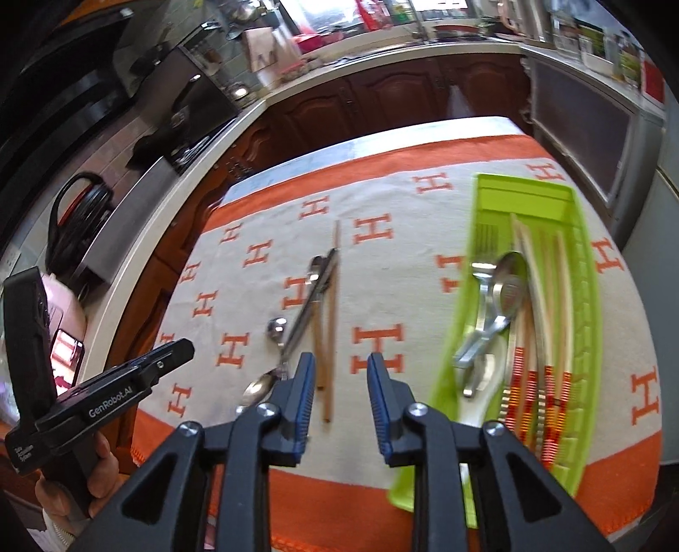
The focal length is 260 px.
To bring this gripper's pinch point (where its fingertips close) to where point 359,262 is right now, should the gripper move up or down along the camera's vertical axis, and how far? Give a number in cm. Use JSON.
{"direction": "up", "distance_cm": 7.0}

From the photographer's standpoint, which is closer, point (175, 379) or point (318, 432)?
point (318, 432)

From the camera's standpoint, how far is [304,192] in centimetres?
41.1

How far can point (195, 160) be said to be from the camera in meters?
0.62

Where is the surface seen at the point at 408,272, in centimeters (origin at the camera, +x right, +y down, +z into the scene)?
(6.7, -2.0, 25.2)

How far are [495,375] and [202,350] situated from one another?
33.5cm

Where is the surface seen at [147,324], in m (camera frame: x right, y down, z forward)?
(-0.411, 0.067, 0.439)

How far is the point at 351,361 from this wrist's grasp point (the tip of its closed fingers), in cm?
10.1

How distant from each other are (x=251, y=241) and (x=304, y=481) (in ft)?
1.13

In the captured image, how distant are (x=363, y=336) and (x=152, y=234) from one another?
50.2cm

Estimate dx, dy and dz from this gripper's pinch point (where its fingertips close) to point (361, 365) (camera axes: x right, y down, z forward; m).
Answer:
(0.018, 0.027, 0.091)

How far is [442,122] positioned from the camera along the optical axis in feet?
1.32

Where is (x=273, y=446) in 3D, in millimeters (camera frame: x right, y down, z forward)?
(-19, 44, 64)

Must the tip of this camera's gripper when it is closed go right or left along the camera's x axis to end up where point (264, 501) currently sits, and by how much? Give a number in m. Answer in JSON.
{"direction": "left", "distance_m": 0.019}

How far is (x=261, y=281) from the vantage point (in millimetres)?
331

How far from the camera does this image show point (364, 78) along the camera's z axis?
0.73 m

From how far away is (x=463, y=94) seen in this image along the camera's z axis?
70.2 centimetres

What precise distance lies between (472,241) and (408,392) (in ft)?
0.50

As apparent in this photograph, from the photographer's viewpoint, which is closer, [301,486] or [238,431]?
[238,431]

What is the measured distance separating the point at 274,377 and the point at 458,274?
204 millimetres

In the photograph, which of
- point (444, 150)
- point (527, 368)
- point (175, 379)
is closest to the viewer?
point (527, 368)

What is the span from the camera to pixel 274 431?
7.0 centimetres

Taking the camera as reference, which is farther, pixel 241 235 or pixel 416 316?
pixel 241 235

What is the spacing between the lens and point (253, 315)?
30.5 cm

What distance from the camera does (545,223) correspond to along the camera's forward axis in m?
0.21

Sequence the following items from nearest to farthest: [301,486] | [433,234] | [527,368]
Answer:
[527,368], [301,486], [433,234]

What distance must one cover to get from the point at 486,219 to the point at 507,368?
164 millimetres
